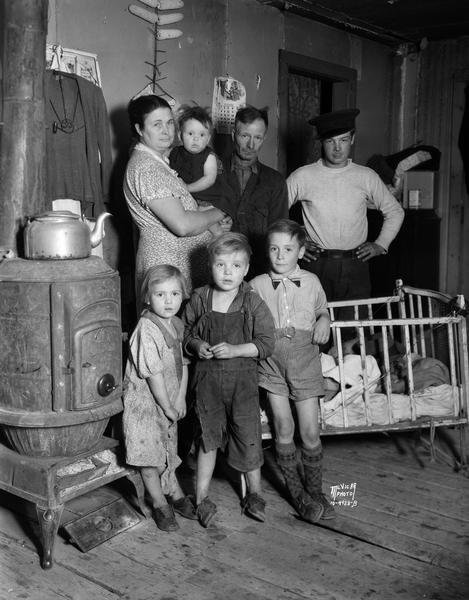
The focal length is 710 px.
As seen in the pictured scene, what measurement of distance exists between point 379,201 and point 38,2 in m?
2.43

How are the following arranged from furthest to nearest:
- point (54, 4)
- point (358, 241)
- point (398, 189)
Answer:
point (398, 189)
point (358, 241)
point (54, 4)

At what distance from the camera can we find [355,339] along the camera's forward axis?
13.3 feet

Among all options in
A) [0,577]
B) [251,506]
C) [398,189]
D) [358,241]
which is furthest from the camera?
[398,189]

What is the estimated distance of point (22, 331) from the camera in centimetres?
272

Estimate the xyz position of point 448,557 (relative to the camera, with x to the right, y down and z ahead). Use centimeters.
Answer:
(86, 103, 285)

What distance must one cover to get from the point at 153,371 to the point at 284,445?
74 cm

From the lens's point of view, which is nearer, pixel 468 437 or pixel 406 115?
pixel 468 437

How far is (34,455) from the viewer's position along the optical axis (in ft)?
9.43

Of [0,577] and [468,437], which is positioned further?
[468,437]

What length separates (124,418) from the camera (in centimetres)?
306

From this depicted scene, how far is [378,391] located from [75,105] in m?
2.24

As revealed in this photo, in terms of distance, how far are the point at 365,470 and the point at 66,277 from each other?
1958 millimetres

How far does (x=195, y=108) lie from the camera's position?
140 inches

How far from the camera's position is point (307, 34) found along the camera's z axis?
5754mm

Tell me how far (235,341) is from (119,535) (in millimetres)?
963

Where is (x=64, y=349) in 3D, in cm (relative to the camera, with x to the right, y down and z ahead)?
(-65, 19, 270)

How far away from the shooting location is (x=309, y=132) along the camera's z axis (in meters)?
5.97

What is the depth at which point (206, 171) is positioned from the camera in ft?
11.9

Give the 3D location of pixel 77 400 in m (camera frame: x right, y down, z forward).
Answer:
(-0.61, 0.39, 2.77)

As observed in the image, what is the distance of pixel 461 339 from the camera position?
371 cm

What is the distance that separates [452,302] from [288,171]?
7.64ft

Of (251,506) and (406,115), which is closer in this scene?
(251,506)
